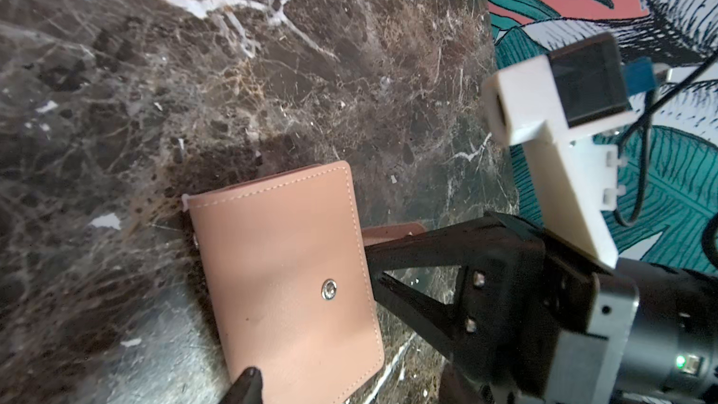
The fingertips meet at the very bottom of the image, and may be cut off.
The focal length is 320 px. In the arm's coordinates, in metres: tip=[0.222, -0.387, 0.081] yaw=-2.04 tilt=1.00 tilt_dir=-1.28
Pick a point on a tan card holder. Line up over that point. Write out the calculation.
Tan card holder: pixel (279, 226)
Spot straight below the gripper: (256, 354)
Gap right in the image ≈ 0.004 m
Gap up in the image ≈ 0.046 m
Image right, in the arm's axes = (cos(yaw), sin(yaw)) = (cos(-2.04), sin(-2.04)) = (-0.452, -0.892)
Image up, in the arm's axes = (-sin(yaw), cos(yaw)) = (0.892, -0.452)
Move = gap right × image right + gap up × image up = 0.004 × (-0.452, -0.892) + 0.046 × (0.892, -0.452) = (0.039, -0.024) m
Target = tip + move = (0.222, -0.387) + (0.039, -0.024) = (0.261, -0.411) m
Length of the move = √(0.039² + (-0.024)²) = 0.046 m
Already lined up (within 0.02 m)? 0.046 ≥ 0.02, so no
